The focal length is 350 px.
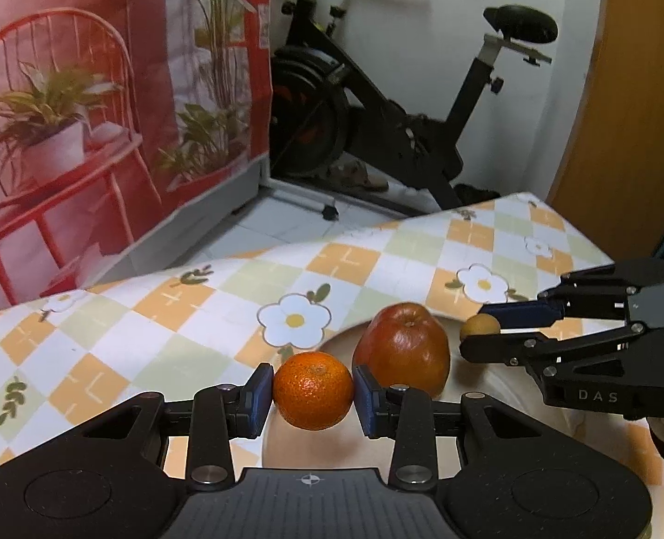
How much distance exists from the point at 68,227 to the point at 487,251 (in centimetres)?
73.4

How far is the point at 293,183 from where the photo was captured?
1.275 meters

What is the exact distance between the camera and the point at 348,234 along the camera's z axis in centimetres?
37.4

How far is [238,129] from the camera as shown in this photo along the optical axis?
964 millimetres

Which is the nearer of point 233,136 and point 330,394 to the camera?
point 330,394

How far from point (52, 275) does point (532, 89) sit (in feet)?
4.957

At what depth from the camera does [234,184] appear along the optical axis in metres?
1.091

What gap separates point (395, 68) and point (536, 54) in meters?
0.571

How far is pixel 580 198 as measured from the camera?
0.617m

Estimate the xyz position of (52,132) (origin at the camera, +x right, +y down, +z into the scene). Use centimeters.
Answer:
(-50.4, -26.5, 44.9)

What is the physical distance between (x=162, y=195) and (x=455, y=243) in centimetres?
72.7

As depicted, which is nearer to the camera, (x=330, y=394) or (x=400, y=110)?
(x=330, y=394)

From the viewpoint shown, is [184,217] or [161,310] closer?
[161,310]

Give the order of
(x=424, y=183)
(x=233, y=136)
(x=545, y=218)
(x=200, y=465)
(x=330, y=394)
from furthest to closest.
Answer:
(x=424, y=183) > (x=233, y=136) > (x=545, y=218) > (x=330, y=394) > (x=200, y=465)

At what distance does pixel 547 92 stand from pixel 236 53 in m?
1.038

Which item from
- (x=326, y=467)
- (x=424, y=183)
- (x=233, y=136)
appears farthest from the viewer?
(x=424, y=183)

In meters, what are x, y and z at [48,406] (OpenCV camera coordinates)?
(-0.211, 0.100, 0.181)

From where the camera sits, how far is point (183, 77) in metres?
0.698

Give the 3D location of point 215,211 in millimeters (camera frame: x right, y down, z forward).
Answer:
(-365, -188, 1047)

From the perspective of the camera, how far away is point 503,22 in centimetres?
63.5

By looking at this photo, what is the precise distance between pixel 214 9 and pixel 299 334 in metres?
0.865

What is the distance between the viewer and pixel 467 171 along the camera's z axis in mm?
1288

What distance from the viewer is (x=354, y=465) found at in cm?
17.9
